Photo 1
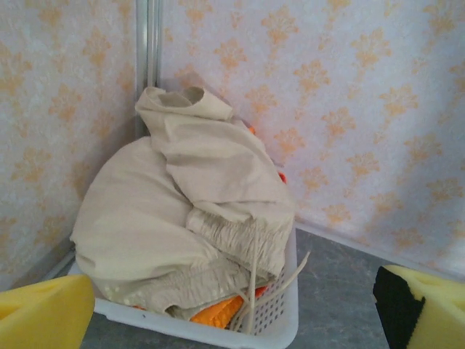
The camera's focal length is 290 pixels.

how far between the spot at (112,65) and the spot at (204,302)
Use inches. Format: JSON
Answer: {"estimate_in": 14.9}
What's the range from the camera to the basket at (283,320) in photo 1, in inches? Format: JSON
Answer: {"estimate_in": 12.8}
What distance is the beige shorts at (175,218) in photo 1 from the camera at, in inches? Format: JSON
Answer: {"estimate_in": 15.0}
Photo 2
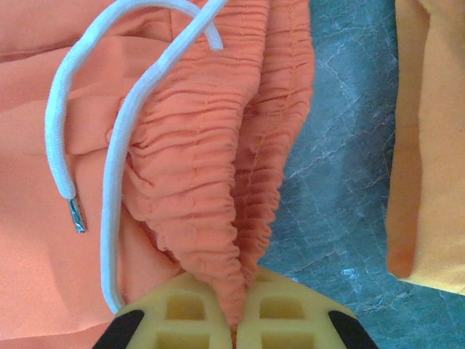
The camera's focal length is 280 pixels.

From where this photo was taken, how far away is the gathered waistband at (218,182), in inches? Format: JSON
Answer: {"estimate_in": 3.2}
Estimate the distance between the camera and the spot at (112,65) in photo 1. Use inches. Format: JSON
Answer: {"estimate_in": 17.8}
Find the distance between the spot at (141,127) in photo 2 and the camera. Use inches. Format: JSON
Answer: {"estimate_in": 3.5}
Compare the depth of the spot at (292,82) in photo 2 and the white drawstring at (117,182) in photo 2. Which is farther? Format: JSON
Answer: {"estimate": "spot at (292,82) in photo 2"}
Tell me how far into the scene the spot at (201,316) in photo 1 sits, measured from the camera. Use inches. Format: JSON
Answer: {"estimate_in": 13.1}
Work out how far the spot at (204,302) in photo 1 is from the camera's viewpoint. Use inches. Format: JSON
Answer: {"estimate_in": 13.2}
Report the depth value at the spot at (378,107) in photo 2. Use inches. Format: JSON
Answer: {"estimate_in": 5.7}
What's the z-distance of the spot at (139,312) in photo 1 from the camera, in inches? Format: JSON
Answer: {"estimate_in": 11.7}
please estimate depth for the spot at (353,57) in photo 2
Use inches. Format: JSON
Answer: {"estimate_in": 5.6}
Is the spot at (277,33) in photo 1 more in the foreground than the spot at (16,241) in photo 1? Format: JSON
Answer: {"estimate": false}
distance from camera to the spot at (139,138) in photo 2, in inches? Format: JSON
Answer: {"estimate_in": 3.5}
